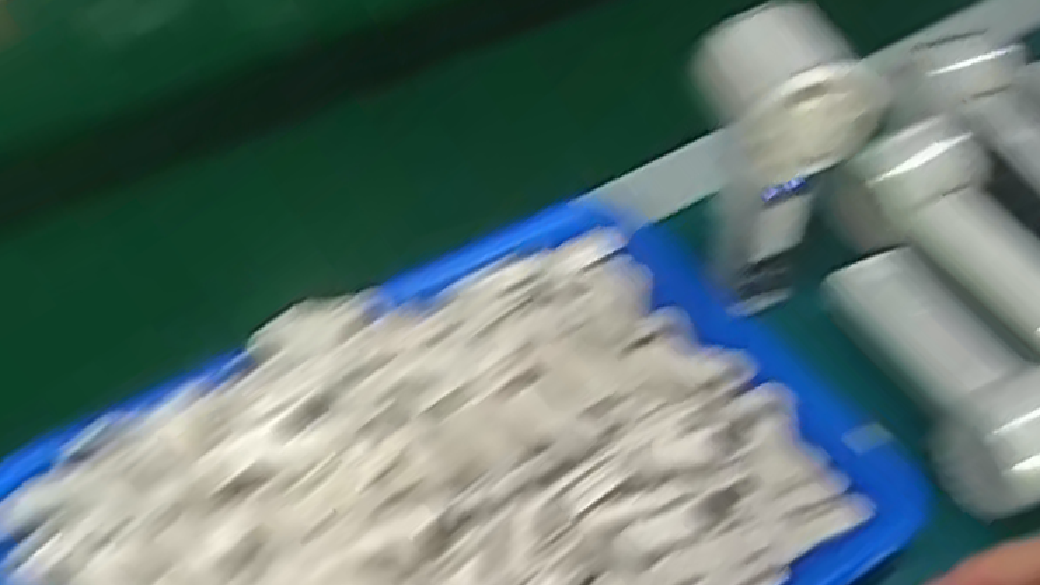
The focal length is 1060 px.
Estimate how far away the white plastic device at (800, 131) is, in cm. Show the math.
Edge pixels: (844, 36), (713, 274)
True size ≈ 12.7 cm
Size in the image = √((844 - 713)² + (274 - 36)²) = 272 px
Depth = focal length × true size / size in the image = 1060 × 12.7 / 272 = 49.5 cm
